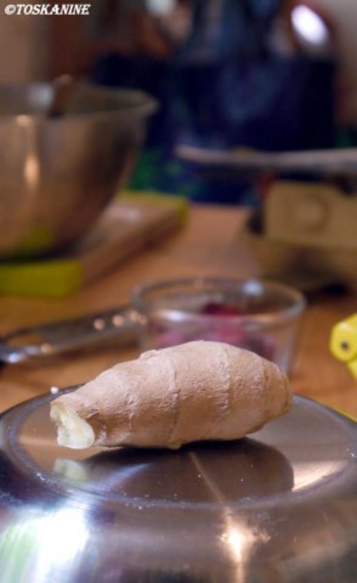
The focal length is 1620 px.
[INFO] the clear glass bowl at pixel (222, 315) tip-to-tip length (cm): 8.1
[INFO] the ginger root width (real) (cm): 3.5
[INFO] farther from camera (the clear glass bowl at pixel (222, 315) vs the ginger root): clear glass bowl
